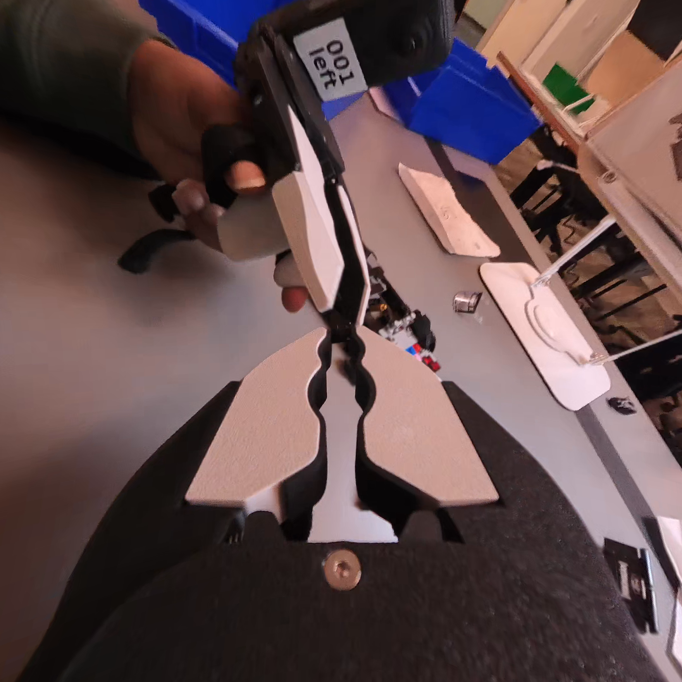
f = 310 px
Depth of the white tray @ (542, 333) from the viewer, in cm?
42.7 cm, roughly.

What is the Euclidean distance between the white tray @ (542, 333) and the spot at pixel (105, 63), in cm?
Roughly 49.9 cm in a straight line.

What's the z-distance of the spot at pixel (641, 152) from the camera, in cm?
Roughly 31.3 cm from the viewpoint.

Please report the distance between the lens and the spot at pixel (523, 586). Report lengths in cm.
I'd estimate 4.6 cm.

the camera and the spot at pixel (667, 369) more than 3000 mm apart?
no

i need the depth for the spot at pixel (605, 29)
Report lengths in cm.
That's 371.8 cm.

